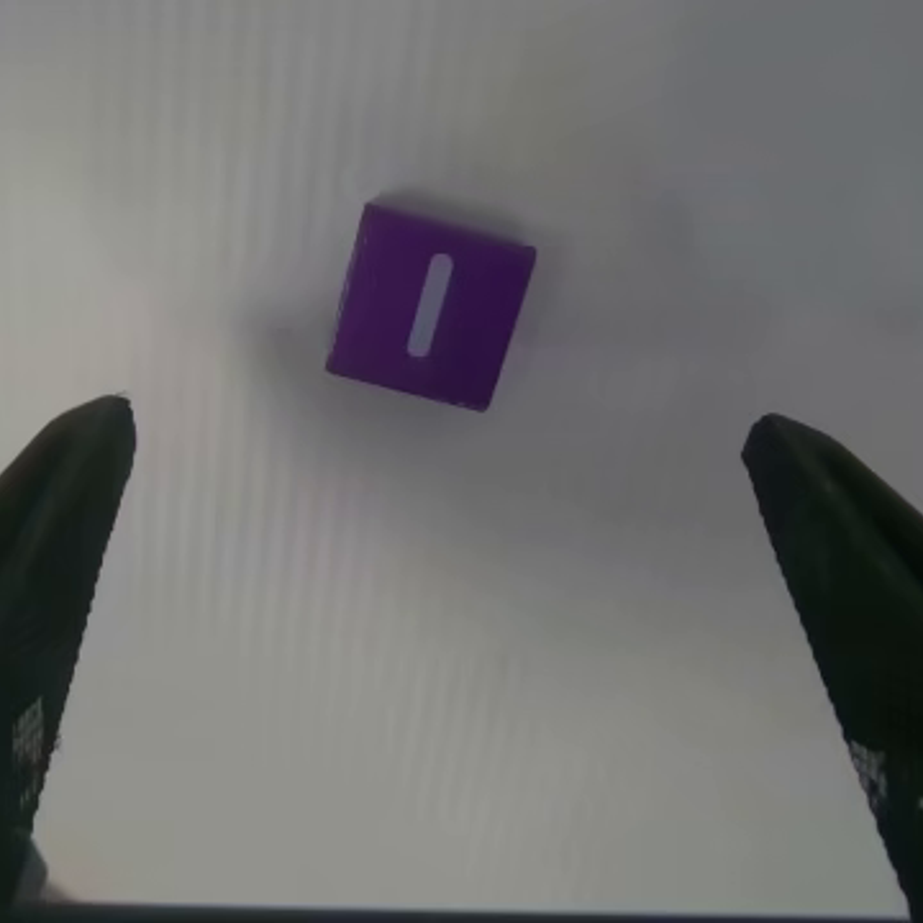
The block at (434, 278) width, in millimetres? 28 millimetres
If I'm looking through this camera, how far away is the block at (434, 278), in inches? 5.4 inches
